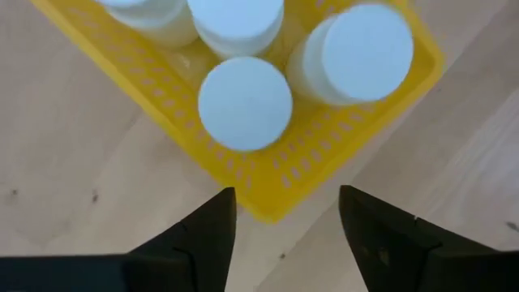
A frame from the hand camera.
1. Up or down, and how much, to bring the fingers in line with the small white cylindrical pill bottles in the wrist camera picture? Roughly is fine.
Up by 4 centimetres
2. Tell me the distance from the viewpoint to the small white cylindrical pill bottles. Roughly is fine.
11 centimetres
3. The small white cylindrical pill bottles — left of the gripper or not? (yes/no)
Yes
